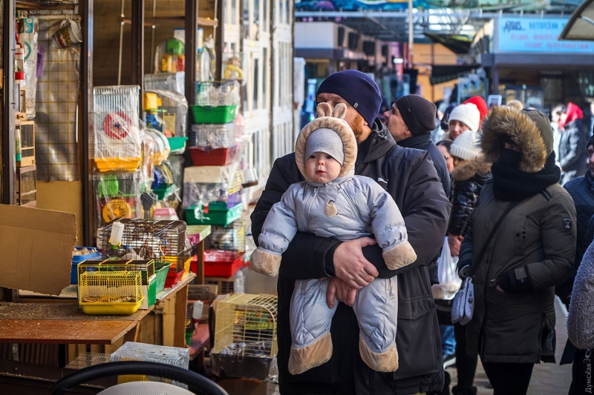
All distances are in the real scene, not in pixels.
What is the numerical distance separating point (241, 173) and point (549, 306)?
272 inches

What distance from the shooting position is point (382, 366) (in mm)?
5014

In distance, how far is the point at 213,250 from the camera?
44.6ft

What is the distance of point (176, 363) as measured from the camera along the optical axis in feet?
21.5

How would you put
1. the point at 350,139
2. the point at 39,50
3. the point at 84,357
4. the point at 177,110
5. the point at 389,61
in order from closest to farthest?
1. the point at 350,139
2. the point at 84,357
3. the point at 39,50
4. the point at 177,110
5. the point at 389,61

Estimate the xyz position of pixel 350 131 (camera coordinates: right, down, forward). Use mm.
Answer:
(179, -222, 5113)

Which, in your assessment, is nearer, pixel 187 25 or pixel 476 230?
pixel 476 230

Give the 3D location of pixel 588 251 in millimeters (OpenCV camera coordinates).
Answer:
(1173, 218, 6116)

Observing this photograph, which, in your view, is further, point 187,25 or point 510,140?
point 187,25

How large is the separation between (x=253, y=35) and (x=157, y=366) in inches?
654

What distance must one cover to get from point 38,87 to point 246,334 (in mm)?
2138

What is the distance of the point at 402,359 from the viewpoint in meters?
5.17

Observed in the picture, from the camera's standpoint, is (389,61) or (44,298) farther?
(389,61)

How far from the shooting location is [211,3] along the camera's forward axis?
14933 mm

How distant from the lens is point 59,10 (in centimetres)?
929

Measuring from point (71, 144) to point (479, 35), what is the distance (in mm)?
36075

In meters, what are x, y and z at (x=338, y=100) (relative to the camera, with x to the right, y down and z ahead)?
(0.15, -0.36, 5.56)

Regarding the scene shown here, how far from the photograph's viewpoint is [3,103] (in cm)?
756

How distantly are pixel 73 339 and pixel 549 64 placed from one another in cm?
2790

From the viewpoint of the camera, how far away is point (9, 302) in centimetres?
748

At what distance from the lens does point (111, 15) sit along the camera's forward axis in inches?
533

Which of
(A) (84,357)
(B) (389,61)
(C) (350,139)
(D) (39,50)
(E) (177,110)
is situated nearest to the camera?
(C) (350,139)

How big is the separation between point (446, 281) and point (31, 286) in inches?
155
